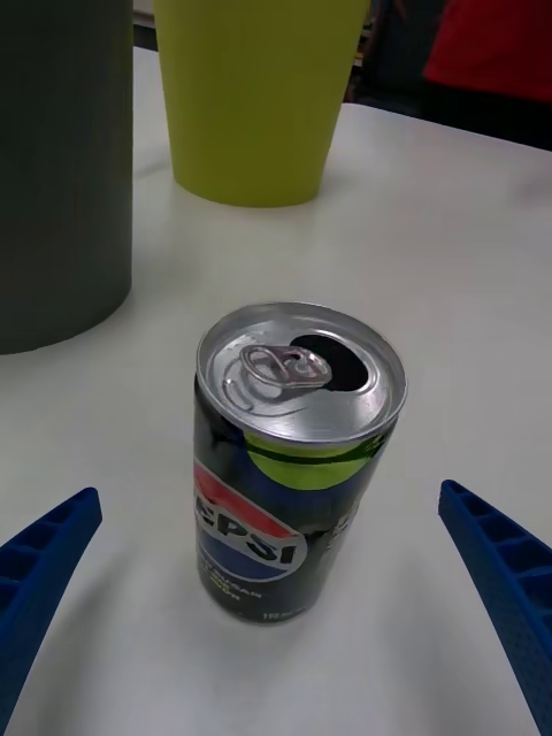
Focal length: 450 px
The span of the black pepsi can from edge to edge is 4.8 centimetres.
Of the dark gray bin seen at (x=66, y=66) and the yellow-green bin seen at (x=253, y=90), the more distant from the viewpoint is the yellow-green bin.
